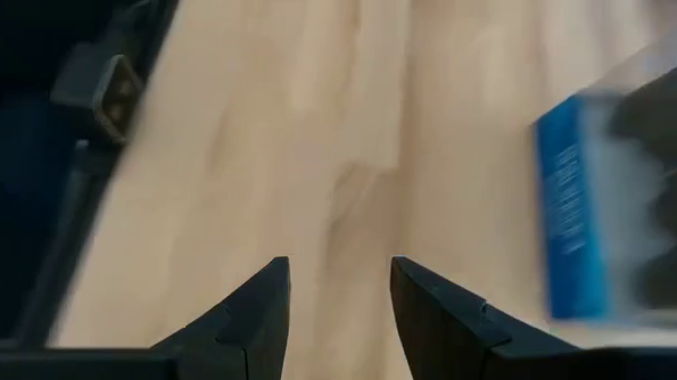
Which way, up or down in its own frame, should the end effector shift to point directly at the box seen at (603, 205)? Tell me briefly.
Move the gripper down.
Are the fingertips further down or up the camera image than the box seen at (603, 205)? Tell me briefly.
In the camera image, the fingertips appear further down.
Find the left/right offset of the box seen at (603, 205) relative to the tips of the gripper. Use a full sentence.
The left-right offset of the box seen at (603, 205) with respect to the end effector is 18.4 cm right.
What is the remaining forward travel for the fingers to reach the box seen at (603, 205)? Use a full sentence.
To be level with the box seen at (603, 205), the gripper must still advance 13.1 cm.
